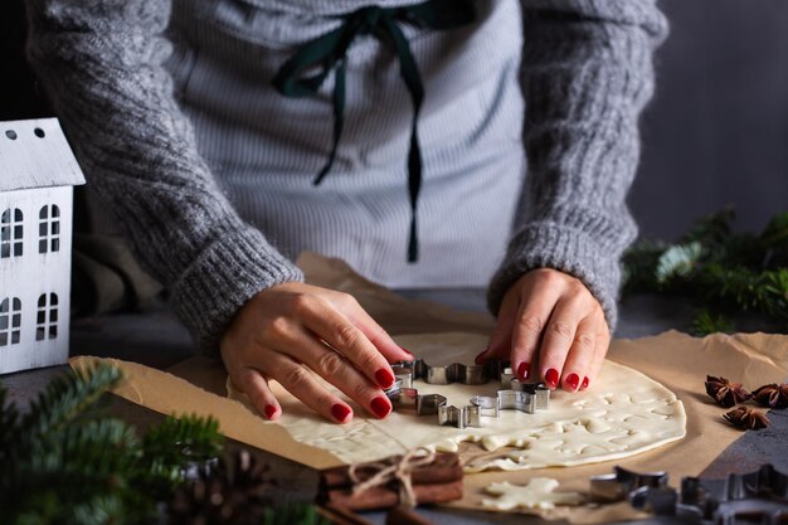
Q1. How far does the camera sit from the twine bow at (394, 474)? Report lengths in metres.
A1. about 0.955 m

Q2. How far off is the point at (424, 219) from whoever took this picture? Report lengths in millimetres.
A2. about 1579 mm

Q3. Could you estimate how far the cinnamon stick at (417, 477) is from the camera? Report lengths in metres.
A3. about 0.964 m

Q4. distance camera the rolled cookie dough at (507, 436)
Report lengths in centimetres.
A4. about 108.3 cm

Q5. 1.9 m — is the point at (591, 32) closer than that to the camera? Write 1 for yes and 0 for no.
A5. 1

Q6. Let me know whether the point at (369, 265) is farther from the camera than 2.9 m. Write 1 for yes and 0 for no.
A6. 0

